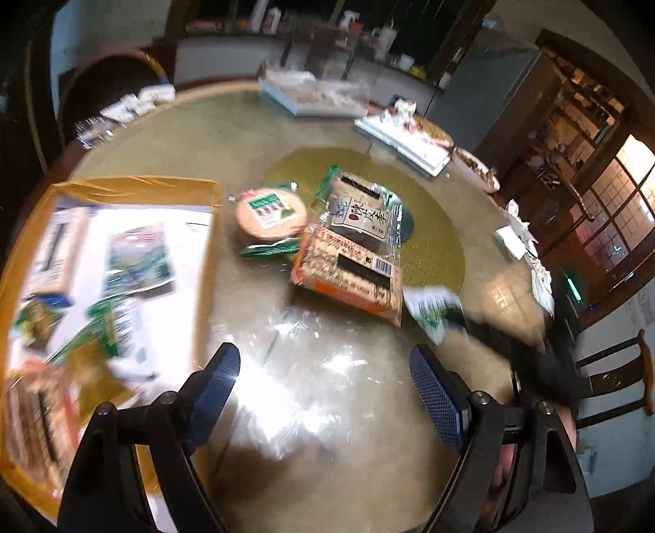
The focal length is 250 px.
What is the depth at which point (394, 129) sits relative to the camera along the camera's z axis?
0.537 metres

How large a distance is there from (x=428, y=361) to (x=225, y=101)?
2.088 ft

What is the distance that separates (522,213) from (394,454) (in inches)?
69.00

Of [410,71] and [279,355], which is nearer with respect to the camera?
[279,355]

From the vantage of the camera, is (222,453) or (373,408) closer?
(222,453)

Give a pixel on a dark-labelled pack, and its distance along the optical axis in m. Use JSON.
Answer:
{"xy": [360, 213], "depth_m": 0.258}

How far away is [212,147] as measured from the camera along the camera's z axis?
1.151 feet

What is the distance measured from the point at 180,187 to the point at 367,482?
0.342m

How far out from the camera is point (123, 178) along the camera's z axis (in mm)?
185

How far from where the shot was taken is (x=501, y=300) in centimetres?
39.2

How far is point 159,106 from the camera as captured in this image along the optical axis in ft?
1.283

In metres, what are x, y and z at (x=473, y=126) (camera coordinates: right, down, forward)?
(0.956, -0.965, 1.200)

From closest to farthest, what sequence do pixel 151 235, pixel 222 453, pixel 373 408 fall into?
pixel 222 453, pixel 151 235, pixel 373 408

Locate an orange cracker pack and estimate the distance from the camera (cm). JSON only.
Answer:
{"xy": [348, 270], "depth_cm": 22.5}

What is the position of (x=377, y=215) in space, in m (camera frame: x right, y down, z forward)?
(0.057, -0.065, 0.261)

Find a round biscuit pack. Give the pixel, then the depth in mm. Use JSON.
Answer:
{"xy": [269, 213], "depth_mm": 247}

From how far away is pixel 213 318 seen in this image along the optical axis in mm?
224

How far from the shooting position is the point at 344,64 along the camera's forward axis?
1.082m

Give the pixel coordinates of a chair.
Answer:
(614, 373)

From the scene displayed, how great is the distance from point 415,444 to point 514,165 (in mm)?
2109

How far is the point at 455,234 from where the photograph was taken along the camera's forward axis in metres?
0.406
